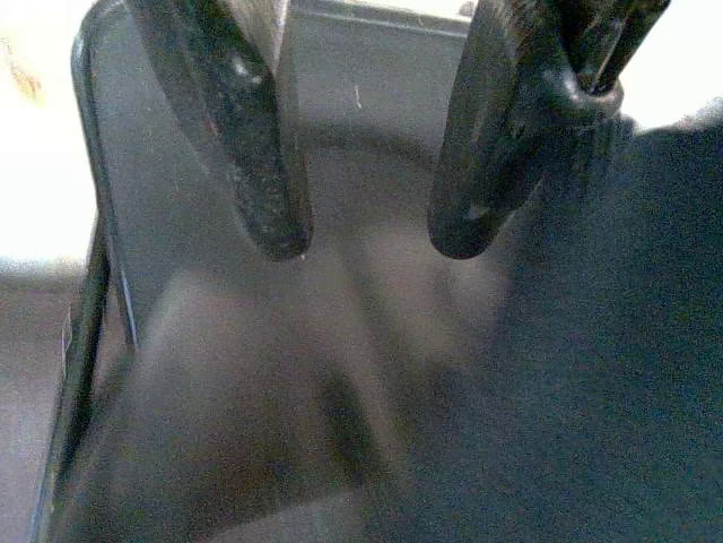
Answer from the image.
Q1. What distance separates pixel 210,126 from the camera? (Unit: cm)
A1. It's roughly 6.0 cm from the lens.

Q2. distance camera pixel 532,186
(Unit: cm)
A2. About 7.2 cm from the camera.

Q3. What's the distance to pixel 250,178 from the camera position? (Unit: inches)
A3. Pixel 250,178 sits about 2.6 in away.

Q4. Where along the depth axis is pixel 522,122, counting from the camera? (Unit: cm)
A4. Roughly 6.2 cm from the viewpoint.

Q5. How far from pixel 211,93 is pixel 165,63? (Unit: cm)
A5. Roughly 0.6 cm.

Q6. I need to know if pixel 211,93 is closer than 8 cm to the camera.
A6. Yes

